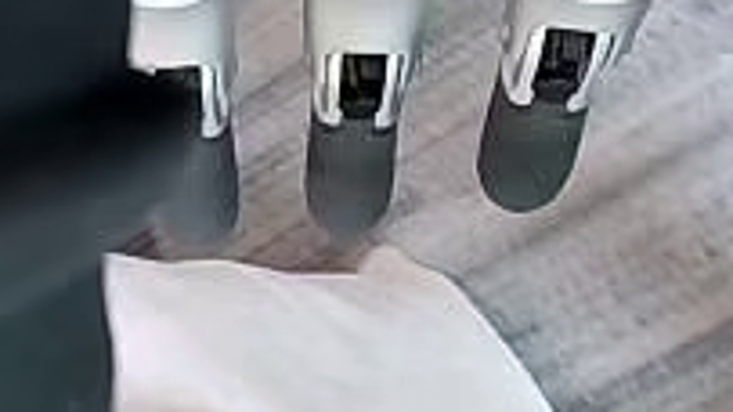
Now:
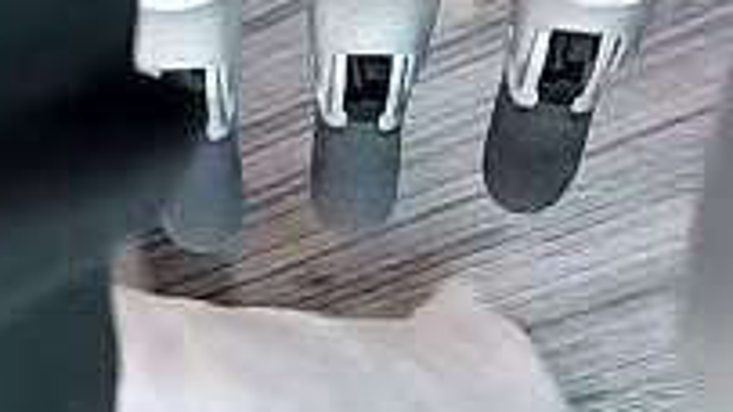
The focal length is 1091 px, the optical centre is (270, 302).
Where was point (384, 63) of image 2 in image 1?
on the gripper
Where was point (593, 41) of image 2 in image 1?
on the gripper
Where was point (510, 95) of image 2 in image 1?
on the gripper
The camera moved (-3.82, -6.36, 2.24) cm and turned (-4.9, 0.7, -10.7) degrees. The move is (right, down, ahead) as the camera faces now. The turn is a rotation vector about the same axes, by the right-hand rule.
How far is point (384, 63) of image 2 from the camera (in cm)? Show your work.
Match in image 1: it moves with the camera, so can't triangulate
Estimated depth ≈ 15.6 cm
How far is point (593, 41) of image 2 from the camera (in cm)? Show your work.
Match in image 1: it moves with the camera, so can't triangulate
Estimated depth ≈ 13.8 cm
